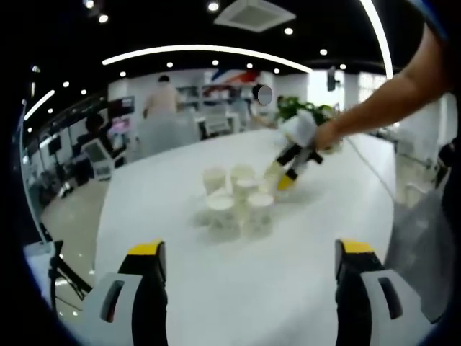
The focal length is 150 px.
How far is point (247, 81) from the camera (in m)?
5.253
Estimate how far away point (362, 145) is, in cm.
99.2
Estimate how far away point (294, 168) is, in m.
0.363
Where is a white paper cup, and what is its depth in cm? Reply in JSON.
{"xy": [213, 176], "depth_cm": 40.5}
